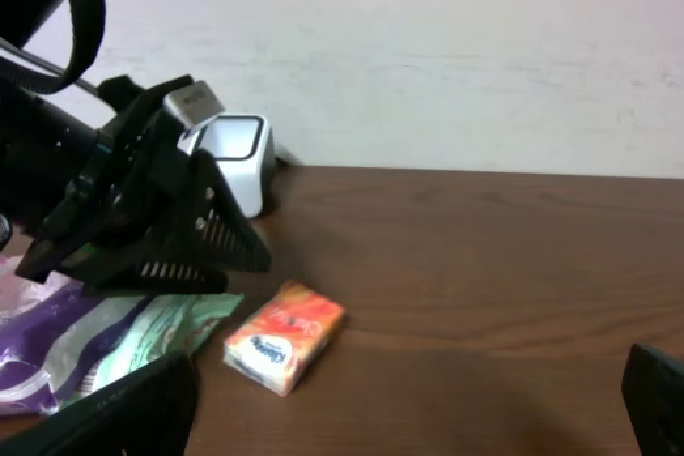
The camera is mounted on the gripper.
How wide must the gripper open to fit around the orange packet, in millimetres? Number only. 77
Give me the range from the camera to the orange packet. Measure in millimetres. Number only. 292
